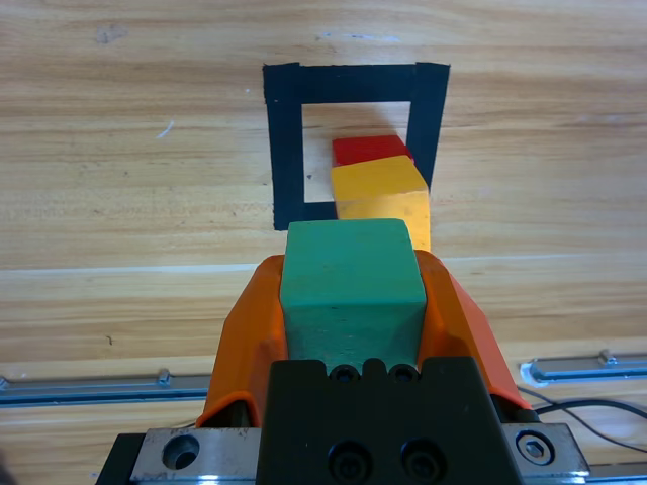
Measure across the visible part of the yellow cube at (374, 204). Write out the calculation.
True span ≈ 4.1 cm
Opposite edges: (336, 206), (429, 202)
Apparent span = √((429 - 336)² + (206 - 202)²) = 93 px
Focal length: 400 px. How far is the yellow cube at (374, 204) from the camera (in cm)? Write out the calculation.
Distance = focal length × true span / apparent span = 400 × 4.1 / 93 = 17.6 cm
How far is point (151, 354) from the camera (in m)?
0.326
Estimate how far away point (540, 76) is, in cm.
22.3
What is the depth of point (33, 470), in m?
0.407
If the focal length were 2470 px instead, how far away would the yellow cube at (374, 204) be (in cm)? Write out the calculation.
Distance = focal length × true span / apparent span = 2470 × 4.1 / 93 = 108.9 cm
